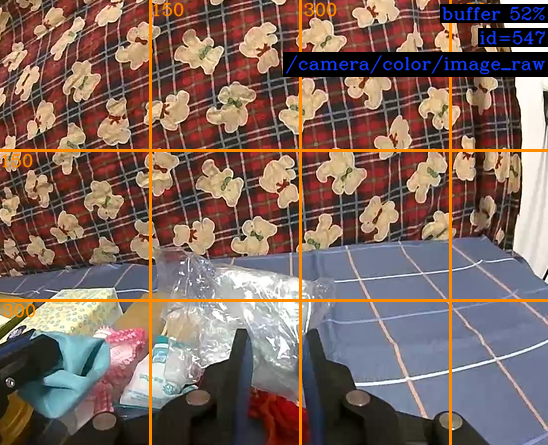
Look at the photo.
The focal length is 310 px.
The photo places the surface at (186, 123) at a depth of 43 centimetres.
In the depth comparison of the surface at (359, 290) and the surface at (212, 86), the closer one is the surface at (359, 290).
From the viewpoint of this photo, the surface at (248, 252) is 50 centimetres away.
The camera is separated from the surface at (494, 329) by 23 centimetres.
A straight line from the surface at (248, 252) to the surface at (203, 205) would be 11 centimetres long.
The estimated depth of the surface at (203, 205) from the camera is 48 centimetres.
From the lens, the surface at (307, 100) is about 43 centimetres away.
